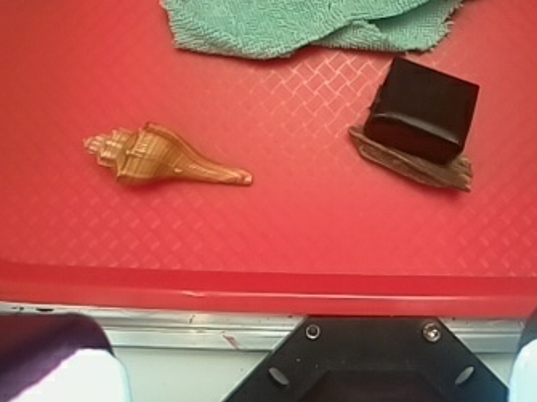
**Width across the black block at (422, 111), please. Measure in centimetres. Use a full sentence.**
The span of the black block at (422, 111) from edge to edge is 4.8 cm.

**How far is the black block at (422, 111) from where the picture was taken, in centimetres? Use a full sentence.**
The camera sees the black block at (422, 111) at a depth of 25.7 cm.

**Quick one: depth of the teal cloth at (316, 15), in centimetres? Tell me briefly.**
The depth of the teal cloth at (316, 15) is 28.3 cm.

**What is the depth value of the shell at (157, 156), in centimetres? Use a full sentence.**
The shell at (157, 156) lies at roughly 27.2 cm from the camera.

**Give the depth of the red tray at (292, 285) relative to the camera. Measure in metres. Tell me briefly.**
The red tray at (292, 285) sits 0.277 m from the camera.

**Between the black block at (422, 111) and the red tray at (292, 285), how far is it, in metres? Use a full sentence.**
The real-world distance between the red tray at (292, 285) and the black block at (422, 111) is approximately 0.112 m.

